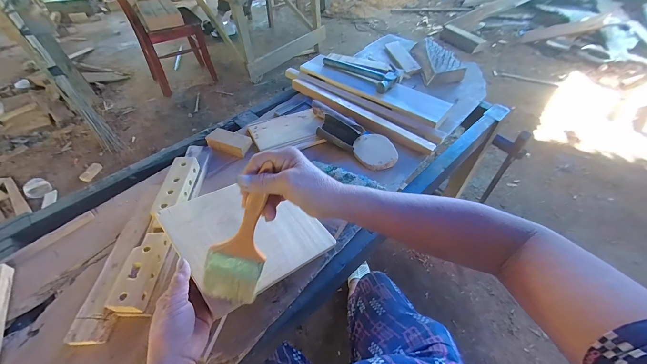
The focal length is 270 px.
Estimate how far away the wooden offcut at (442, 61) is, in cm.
89.8
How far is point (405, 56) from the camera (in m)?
0.932
